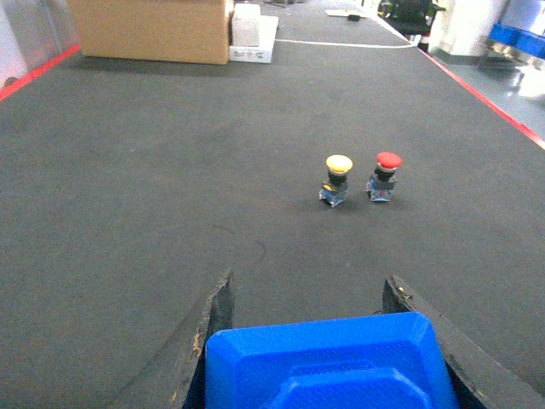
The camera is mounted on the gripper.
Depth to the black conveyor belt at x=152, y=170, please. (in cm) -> 62.0cm
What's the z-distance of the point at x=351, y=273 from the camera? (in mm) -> 461mm
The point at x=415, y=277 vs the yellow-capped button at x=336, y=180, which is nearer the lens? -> The point at x=415, y=277
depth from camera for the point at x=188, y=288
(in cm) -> 42.8cm
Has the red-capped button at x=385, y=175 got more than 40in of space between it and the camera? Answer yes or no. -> No
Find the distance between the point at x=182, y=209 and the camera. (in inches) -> 21.3in
